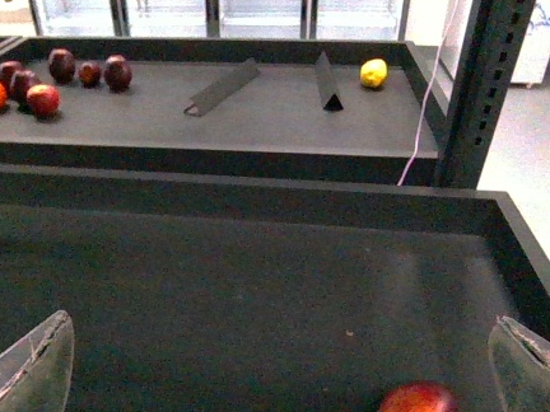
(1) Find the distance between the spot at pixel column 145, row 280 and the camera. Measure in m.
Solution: About 0.698 m.
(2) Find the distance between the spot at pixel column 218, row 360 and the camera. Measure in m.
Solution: About 0.585 m.
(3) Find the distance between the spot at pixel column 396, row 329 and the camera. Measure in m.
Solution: About 0.639 m.
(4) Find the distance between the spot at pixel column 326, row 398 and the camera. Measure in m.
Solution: About 0.545 m.
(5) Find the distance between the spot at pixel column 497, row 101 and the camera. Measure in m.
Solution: About 0.729 m.
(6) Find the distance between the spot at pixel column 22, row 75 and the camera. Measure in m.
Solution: About 1.213 m.
